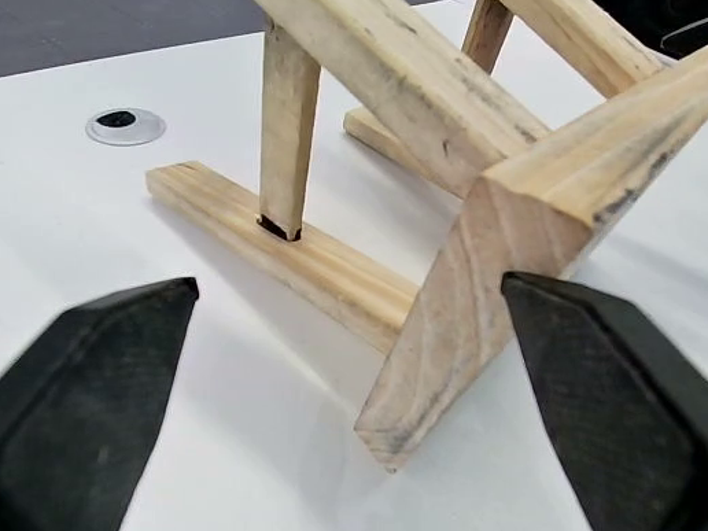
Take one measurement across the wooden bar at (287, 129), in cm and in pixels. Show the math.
True size ≈ 2.7 cm
Endpoints: (262, 129), (311, 130)
Apparent size = √((311 − 262)² + (130 − 129)²) = 49 px
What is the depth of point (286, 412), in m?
0.200
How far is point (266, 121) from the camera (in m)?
0.213
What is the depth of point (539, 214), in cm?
8.6
